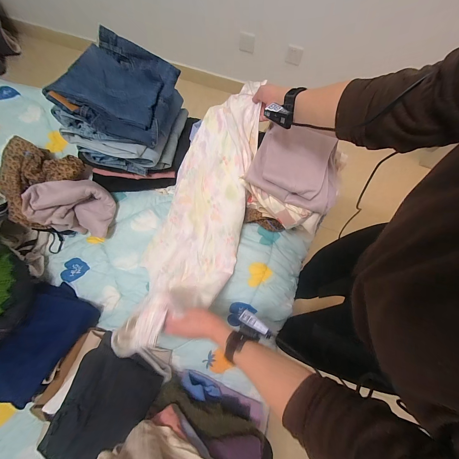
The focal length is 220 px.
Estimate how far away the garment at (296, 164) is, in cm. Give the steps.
Edges: (250, 164), (337, 193)
True size ≈ 24.7 cm
Apparent size = √((337 - 250)² + (193 - 164)²) = 92 px
Distance = focal length × true size / apparent size = 220 × 24.7 / 92 = 59.1 cm
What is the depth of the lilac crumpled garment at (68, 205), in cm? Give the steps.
Edges: (21, 196), (115, 212)
True size ≈ 31.1 cm
Apparent size = √((115 - 21)² + (212 - 196)²) = 95 px
Distance = focal length × true size / apparent size = 220 × 31.1 / 95 = 72.0 cm
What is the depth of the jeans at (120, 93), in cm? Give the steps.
Edges: (68, 67), (172, 125)
True size ≈ 33.1 cm
Apparent size = √((172 - 68)² + (125 - 67)²) = 119 px
Distance = focal length × true size / apparent size = 220 × 33.1 / 119 = 61.2 cm
